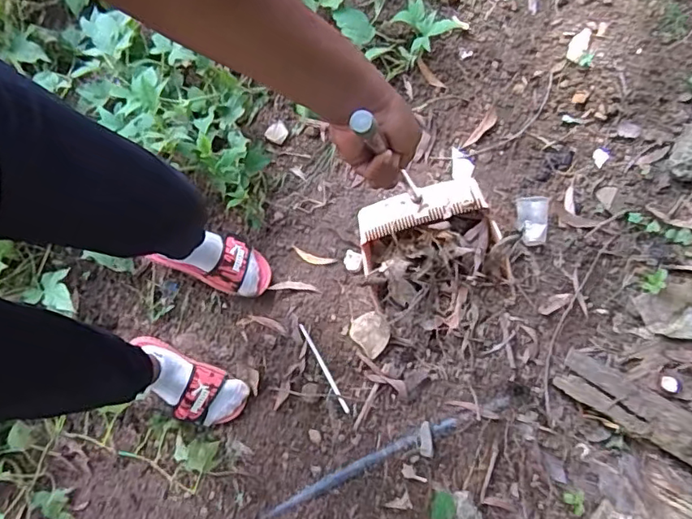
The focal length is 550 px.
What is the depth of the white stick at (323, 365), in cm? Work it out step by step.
Edge pixels: (299, 323), (349, 414)
Real size ≈ 21.0 cm
Size in the image = √((349 − 299)² + (414 − 323)²) = 104 px
Distance = focal length × real size / size in the image = 550 × 21.0 / 104 = 111.1 cm
